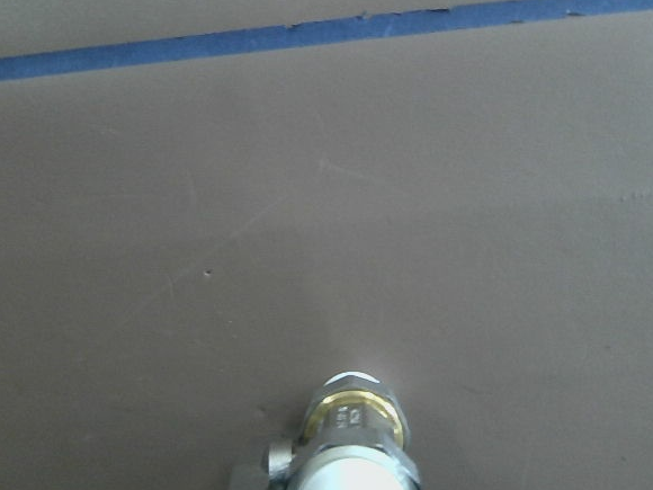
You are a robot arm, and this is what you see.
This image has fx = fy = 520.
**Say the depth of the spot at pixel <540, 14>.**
219 mm

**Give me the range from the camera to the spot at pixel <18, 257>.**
235 mm

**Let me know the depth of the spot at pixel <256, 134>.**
228 mm

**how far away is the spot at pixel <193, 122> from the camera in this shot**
229 mm

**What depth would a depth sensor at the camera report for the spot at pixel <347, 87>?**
225 mm

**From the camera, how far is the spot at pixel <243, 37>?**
226 mm

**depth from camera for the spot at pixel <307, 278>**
230 mm

